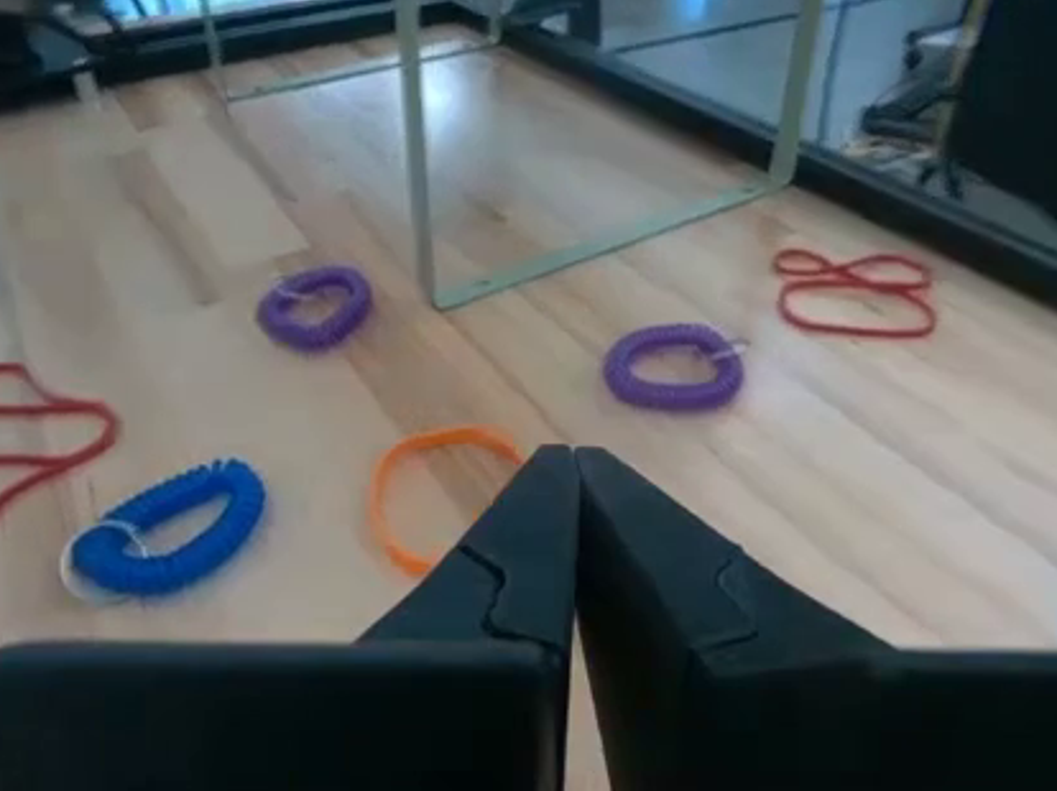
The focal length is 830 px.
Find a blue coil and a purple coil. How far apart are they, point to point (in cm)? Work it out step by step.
Blue coil: pixel (141, 575), depth ≈ 24.0 cm
Purple coil: pixel (675, 396), depth ≈ 30.7 cm
Gap in the image plane ≈ 17.5 cm
Depth gap = 30.7 − 24.0 = 6.7 cm
Total distance = √(gap in the image plane² + depth gap²) = √(17.5² + 6.7²) = 18.7 cm
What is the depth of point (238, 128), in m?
0.54
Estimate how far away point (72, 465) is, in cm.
28.8
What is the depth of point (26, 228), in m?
0.43
